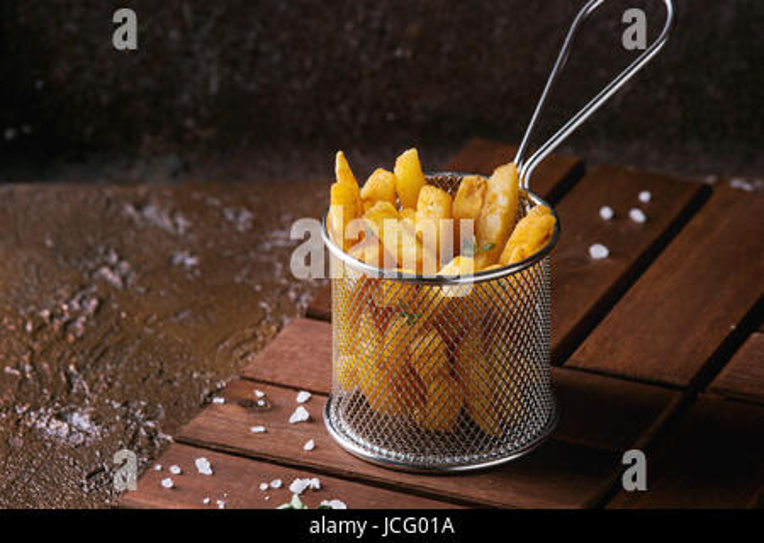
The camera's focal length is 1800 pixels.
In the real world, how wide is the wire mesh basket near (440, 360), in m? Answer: 0.100
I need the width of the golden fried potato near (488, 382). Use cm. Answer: 2.0
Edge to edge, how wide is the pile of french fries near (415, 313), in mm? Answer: 79
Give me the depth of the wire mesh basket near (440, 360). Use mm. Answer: 703
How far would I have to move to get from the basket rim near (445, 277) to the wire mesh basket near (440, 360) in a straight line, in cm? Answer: 3.6
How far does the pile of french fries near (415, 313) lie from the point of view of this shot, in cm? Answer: 70.1
